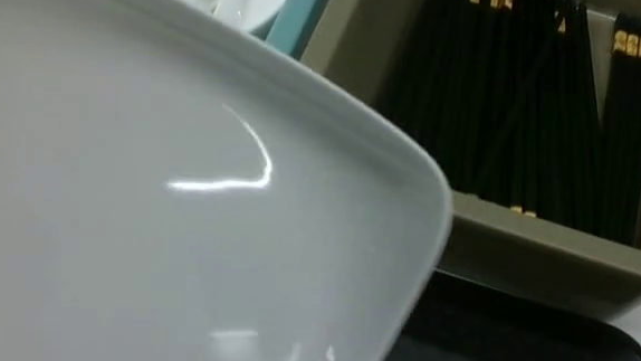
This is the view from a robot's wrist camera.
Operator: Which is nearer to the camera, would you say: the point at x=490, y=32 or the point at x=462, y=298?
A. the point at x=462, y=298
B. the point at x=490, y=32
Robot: A
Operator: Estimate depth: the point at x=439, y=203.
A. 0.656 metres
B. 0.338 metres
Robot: B
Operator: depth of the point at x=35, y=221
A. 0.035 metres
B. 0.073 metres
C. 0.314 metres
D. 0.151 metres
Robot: C
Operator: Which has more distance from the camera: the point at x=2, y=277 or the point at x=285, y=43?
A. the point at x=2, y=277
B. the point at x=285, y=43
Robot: B
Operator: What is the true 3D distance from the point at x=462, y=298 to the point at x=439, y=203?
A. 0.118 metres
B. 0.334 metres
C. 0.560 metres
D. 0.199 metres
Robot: D
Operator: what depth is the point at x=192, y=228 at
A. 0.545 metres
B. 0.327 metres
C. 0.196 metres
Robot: B
